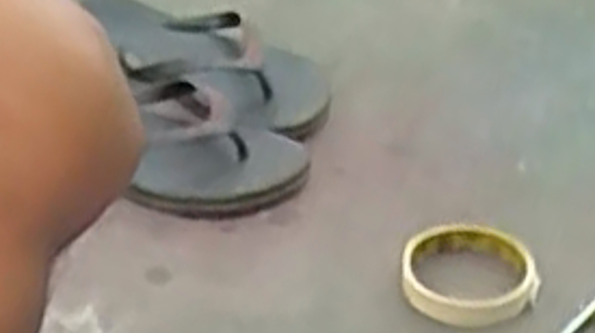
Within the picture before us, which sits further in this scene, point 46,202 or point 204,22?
point 204,22

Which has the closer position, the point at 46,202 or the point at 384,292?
the point at 46,202

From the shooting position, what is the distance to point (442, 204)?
3.272ft

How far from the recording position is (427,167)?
1.03 metres

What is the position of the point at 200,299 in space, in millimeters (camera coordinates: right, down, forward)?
(-65, 88, 930)

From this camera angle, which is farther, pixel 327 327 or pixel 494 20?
pixel 494 20

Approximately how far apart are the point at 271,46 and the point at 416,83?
13.1cm

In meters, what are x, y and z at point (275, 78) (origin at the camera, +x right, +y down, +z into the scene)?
(-0.017, -0.069, 1.111)

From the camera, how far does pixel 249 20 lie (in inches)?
46.40

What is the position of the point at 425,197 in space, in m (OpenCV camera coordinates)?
(0.090, 0.022, 1.002)

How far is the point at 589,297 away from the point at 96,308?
320 mm

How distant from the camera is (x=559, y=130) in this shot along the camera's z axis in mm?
1064

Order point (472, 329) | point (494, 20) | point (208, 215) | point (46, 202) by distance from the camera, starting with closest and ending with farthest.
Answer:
point (46, 202), point (472, 329), point (208, 215), point (494, 20)

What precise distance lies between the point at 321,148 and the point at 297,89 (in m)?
0.08

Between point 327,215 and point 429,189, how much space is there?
7.7 cm

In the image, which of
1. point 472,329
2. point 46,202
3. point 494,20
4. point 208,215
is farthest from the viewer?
point 494,20

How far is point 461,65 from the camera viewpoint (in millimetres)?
1115

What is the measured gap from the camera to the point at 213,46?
1158 mm

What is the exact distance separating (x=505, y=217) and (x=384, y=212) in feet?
0.27

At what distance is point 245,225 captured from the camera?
98.0 cm

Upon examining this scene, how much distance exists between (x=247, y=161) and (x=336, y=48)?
163 mm

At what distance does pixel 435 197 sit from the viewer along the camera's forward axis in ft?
3.29

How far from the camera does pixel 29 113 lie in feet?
1.44
